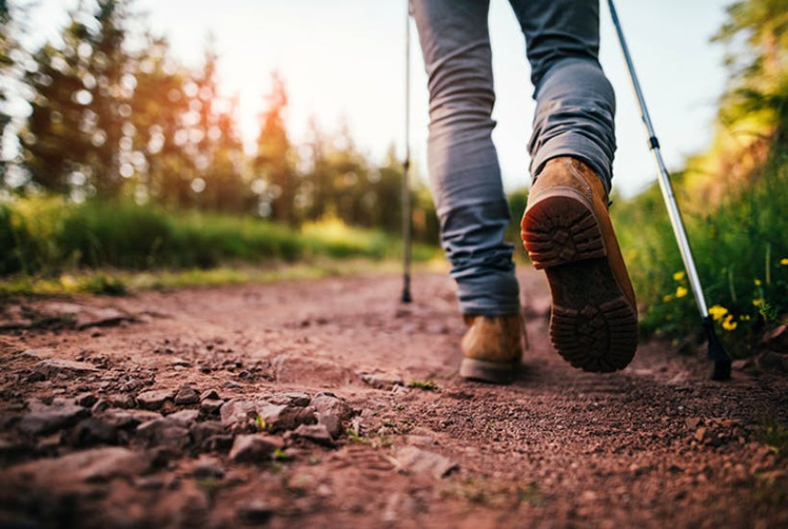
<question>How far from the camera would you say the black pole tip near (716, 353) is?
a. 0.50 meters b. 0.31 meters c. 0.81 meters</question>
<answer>c</answer>
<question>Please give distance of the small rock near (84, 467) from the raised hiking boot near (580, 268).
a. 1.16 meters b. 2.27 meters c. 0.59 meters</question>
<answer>c</answer>
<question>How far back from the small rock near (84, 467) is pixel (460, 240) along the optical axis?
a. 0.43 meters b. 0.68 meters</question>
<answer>a</answer>
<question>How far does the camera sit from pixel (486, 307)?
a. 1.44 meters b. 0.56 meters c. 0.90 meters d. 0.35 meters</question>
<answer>c</answer>
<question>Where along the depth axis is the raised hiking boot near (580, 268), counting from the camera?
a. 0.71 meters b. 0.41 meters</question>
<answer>a</answer>
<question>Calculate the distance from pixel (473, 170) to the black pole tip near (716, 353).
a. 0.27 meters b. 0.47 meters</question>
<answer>b</answer>
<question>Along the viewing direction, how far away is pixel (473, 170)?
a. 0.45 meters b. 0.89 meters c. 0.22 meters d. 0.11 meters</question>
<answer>b</answer>
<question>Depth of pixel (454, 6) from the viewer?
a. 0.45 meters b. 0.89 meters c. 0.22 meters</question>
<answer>b</answer>
